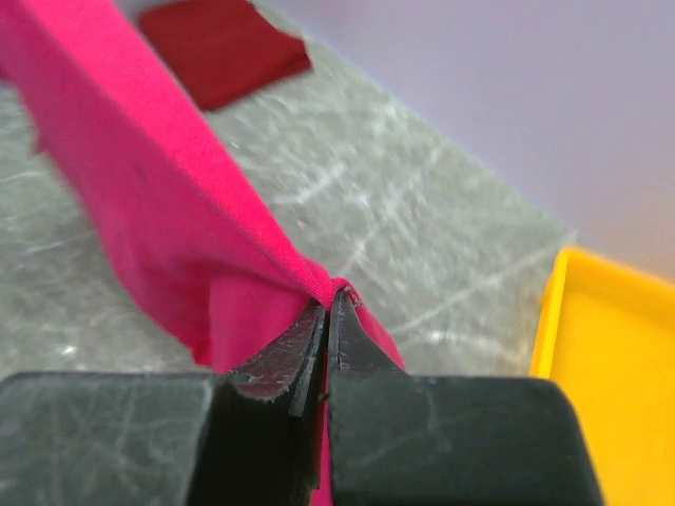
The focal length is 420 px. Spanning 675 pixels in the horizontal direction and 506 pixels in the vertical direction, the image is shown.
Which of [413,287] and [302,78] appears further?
[302,78]

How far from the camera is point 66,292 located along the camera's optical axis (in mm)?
503

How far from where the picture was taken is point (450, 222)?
0.60m

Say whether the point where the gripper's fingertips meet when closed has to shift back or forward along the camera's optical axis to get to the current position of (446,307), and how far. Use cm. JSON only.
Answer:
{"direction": "forward", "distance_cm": 38.0}

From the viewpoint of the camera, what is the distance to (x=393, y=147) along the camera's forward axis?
0.66 meters

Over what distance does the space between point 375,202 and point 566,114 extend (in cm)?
26.9

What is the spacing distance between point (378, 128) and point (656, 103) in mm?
372

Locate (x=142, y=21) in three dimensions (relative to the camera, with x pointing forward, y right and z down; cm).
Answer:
(74.7, -36.9, -41.7)

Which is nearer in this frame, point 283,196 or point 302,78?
point 283,196

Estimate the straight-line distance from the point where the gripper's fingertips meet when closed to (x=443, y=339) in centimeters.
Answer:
39.0

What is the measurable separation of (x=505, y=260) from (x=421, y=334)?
167mm

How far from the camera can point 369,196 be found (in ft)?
2.00

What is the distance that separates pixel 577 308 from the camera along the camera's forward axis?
1.777 ft

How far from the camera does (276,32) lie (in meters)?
0.76

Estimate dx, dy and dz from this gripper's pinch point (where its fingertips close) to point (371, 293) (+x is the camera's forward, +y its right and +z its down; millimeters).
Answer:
(382, 39, 36)

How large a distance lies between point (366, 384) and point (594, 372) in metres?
0.57

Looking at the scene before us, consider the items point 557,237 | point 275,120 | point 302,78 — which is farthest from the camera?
point 302,78

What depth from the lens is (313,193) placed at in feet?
1.98

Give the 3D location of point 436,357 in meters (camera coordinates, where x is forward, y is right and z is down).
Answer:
(0.496, 0.108, 0.128)

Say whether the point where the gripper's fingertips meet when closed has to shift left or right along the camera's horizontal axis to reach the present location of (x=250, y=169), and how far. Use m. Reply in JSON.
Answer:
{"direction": "left", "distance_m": 0.137}

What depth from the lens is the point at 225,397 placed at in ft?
0.12

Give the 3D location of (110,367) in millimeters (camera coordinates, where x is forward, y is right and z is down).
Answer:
(463, -265, 131)

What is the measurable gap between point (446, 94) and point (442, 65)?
0.04 meters

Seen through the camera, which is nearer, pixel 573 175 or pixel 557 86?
pixel 557 86

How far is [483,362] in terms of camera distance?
497 mm

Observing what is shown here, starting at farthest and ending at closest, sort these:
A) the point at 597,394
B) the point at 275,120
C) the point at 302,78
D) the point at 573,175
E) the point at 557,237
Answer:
the point at 302,78, the point at 275,120, the point at 557,237, the point at 573,175, the point at 597,394

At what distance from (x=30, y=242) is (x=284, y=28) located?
1.871 ft
